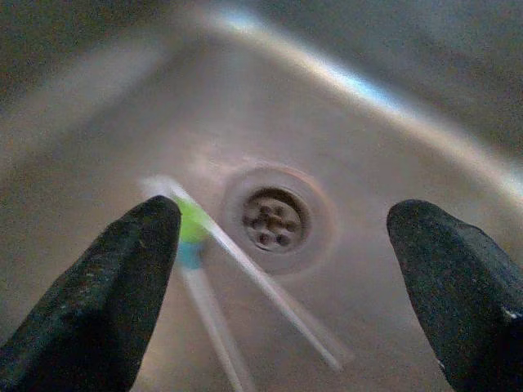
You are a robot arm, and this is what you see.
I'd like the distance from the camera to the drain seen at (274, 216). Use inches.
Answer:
Close to 9.9 in.
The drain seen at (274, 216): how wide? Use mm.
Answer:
It measures about 48 mm.
